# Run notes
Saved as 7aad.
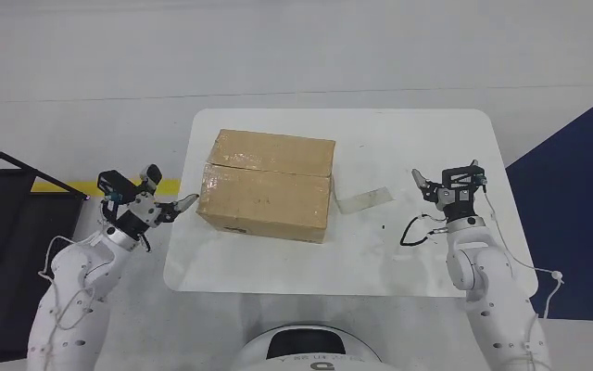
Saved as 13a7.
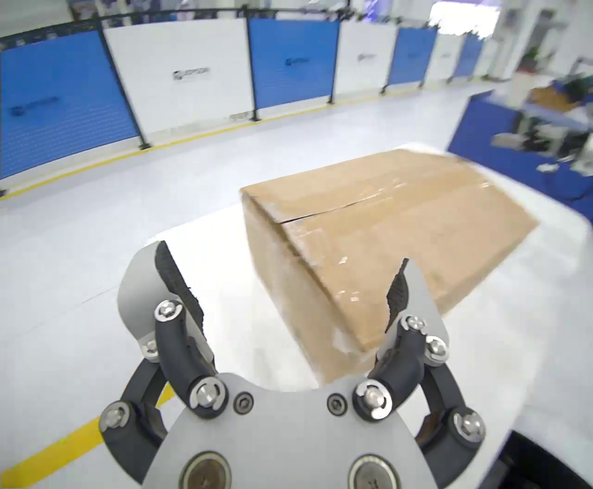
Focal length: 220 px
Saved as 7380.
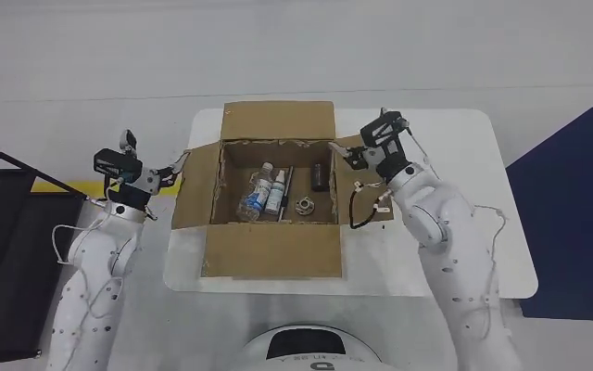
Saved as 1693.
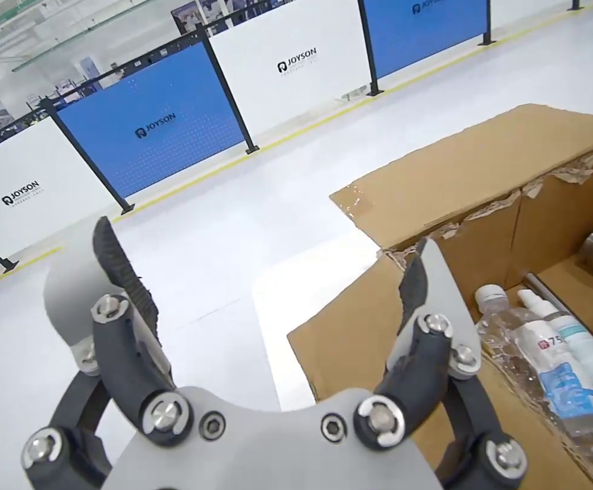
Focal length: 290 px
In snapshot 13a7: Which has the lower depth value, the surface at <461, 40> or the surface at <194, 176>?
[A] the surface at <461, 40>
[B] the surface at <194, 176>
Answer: B
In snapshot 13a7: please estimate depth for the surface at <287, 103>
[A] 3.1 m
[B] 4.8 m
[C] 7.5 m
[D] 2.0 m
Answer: A
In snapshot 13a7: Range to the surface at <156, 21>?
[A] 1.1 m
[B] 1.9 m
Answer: B
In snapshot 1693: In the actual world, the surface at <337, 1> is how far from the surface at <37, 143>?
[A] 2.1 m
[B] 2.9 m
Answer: B
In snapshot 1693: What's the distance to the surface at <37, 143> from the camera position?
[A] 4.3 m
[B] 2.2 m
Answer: B
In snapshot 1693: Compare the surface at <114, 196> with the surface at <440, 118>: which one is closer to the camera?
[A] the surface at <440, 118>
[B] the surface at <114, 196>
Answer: A
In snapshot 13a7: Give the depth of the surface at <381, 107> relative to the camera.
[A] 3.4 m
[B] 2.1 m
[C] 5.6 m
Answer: A
